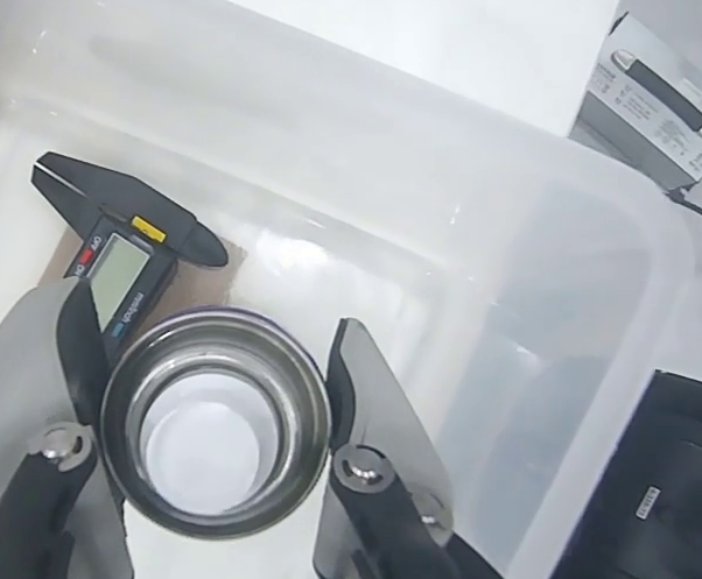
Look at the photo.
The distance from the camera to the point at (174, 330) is 0.105 meters.
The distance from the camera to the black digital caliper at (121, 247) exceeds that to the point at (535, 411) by 0.036 meters.
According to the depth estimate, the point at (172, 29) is 0.110 meters from the camera.
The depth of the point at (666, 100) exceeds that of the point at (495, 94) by 0.725 meters.
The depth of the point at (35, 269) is 0.184 meters.
